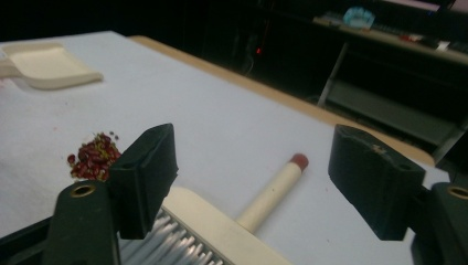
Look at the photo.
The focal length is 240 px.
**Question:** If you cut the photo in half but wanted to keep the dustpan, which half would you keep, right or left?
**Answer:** Left.

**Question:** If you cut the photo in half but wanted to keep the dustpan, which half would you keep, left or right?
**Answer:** Left.

